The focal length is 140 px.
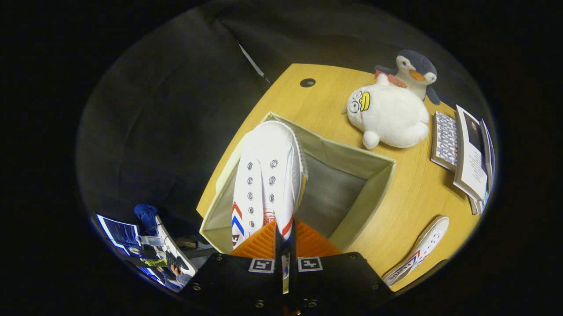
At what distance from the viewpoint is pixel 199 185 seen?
2.536 ft

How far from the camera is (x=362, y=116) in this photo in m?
0.24

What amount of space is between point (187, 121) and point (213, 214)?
0.60 meters

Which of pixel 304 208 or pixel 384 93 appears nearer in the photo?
pixel 384 93

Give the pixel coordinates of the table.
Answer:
(413, 193)

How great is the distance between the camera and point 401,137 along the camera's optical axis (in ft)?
0.65

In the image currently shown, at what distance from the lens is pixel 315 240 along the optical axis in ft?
0.32

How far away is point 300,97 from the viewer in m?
0.41

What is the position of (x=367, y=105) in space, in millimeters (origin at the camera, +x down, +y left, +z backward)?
(-131, -159, -226)

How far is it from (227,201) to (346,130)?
12.29 inches

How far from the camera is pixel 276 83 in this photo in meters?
0.48

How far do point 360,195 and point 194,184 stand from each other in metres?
0.86

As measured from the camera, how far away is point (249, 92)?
72.9cm

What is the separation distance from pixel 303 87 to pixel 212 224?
0.51 metres

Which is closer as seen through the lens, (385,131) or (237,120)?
(385,131)

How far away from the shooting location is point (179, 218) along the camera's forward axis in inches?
28.94

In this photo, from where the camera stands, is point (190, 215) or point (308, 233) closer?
point (308, 233)

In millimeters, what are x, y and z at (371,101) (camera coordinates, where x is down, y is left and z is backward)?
(-138, -165, -217)
